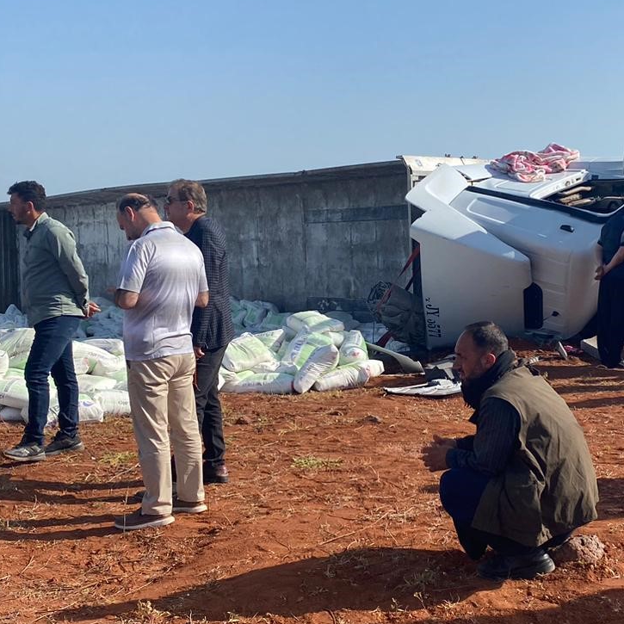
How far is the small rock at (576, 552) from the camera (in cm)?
415.2
